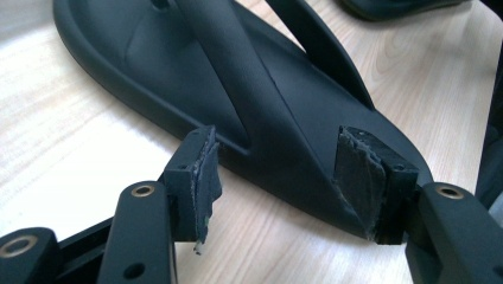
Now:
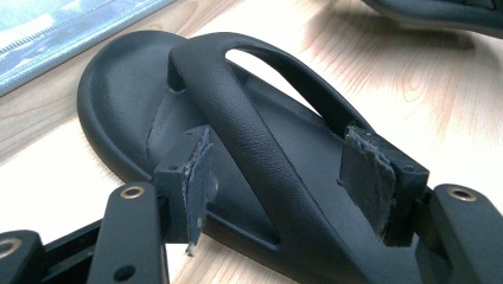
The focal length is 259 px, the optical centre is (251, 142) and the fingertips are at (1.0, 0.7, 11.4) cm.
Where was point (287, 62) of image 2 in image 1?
out of view
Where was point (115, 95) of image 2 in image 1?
[95, 4]
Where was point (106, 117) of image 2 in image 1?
[84, 22]
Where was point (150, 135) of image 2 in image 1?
[129, 44]
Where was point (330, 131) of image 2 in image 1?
[311, 63]
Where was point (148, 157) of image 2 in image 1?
[126, 62]
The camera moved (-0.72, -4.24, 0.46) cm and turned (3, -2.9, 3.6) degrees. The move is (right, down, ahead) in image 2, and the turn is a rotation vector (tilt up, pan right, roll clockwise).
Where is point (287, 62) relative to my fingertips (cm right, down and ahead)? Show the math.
In image 1: out of view, so can't triangulate
Estimated depth ≈ 16.3 cm
Right of the camera = (x − centre x) × depth / focal length = (287 − 251) × 16.3 / 259 = 2.3 cm
Down from the camera = (y − centre y) × depth / focal length = (62 − 142) × 16.3 / 259 = -5.0 cm
Offset = (right, down, depth) − fingertips = (2.3, -5.0, 16.3) − (1.0, 0.7, 11.4) = (1.3, -5.7, 4.9) cm
Between the fingers? no
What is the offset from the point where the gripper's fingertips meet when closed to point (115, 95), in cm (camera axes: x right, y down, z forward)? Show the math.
In image 1: (95, 4)
Lens distortion: small
Corrected for the turn = (95, 4) rotated by (-3, 2.9, -3.6) degrees = (108, 34)
Shift in y = 34 − 95 = -61 px
Pixels from centre = 34 − 142 = -108 px
Depth = (focal length × move down − pixels from centre × move ahead) / shift = (259 × (-4.24) − (-108) × 0.46) / (-61) = (-1098.16 − (-49.68)) / (-61) = -1048.48 / (-61) = 17.2 cm
Right of the camera = (x − centre x) × depth / focal length = (115 − 251) × 17.2 / 259 = -9.0 cm
Down from the camera = (y − centre y) × depth / focal length = (95 − 142) × 17.2 / 259 = -3.1 cm
Offset = (right, down, depth) − fingertips = (-9.0, -3.1, 17.2) − (1.0, 0.7, 11.4) = (-10.0, -3.8, 5.8) cm
Between the fingers? no
